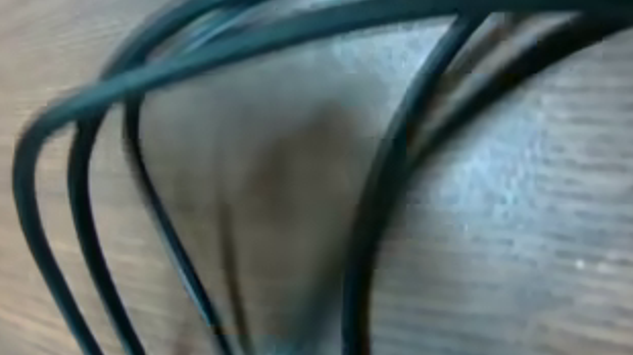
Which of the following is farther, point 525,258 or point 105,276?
point 105,276

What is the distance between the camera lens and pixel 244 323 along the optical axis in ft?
0.480

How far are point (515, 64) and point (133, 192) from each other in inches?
4.11

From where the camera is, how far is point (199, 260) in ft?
0.509

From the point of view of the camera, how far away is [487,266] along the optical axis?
110mm

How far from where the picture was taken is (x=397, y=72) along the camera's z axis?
120mm

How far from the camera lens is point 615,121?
0.097 metres

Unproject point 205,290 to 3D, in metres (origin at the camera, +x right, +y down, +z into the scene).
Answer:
(-0.026, 0.027, 0.154)

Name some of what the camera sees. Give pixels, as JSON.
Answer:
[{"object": "cables", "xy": [221, 52]}]

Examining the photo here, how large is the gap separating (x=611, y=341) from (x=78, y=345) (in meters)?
0.147

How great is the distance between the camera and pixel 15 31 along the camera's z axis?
210mm

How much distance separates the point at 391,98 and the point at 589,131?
0.114 ft

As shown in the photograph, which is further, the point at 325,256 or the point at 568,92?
the point at 325,256

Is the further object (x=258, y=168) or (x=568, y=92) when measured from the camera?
(x=258, y=168)

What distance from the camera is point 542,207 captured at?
0.343 feet

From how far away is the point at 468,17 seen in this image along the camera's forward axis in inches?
4.27

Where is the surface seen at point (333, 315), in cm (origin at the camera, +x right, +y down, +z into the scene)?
(0.3, 2.7, 13.0)

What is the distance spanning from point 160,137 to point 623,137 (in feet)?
0.347
